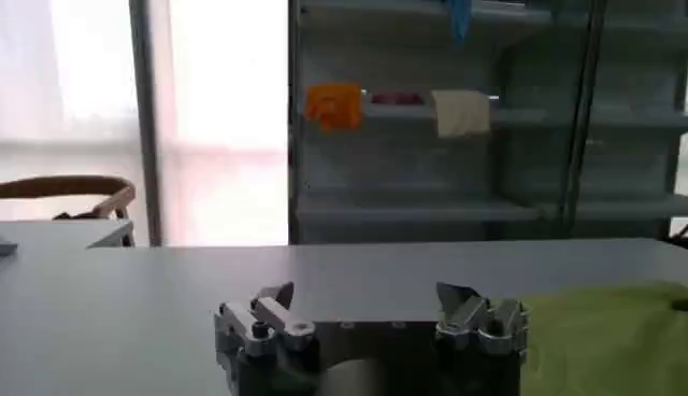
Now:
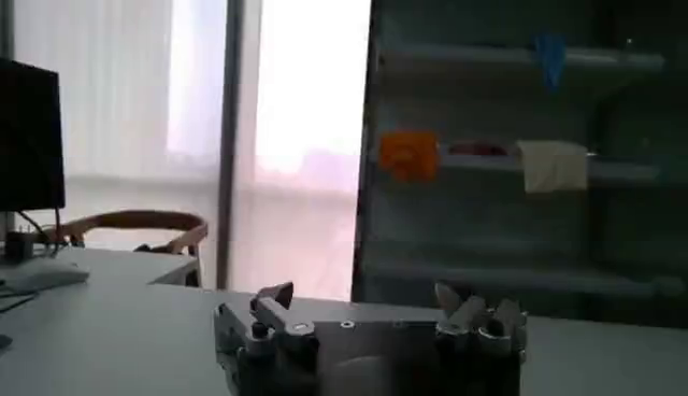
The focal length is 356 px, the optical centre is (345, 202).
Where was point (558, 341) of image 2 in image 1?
[454, 259]
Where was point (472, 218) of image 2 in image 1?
[396, 164]
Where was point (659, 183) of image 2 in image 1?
[544, 125]
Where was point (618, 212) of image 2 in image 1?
[515, 151]
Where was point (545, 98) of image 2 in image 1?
[457, 48]
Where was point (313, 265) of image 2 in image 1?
[249, 218]
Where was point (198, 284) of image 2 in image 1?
[131, 248]
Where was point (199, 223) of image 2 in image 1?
[123, 186]
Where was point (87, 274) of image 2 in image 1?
[15, 246]
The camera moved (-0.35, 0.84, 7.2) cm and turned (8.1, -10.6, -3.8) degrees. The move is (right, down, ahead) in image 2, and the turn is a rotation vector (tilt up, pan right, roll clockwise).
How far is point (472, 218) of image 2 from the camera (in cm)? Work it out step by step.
In image 1: (396, 164)
Lens distortion: small
Corrected for the turn = (396, 164) rotated by (-8.1, 10.6, 3.8) degrees = (466, 220)
Shift in x = 466 - 472 = -6 px, too small to triangulate
Estimated depth ≈ 149.9 cm
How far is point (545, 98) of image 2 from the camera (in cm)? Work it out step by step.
In image 1: (457, 48)
Lens distortion: small
Corrected for the turn = (457, 48) rotated by (-8.1, 10.6, 3.8) degrees = (536, 105)
Shift in x = 536 - 545 = -9 px, too small to triangulate
Estimated depth ≈ 146.3 cm
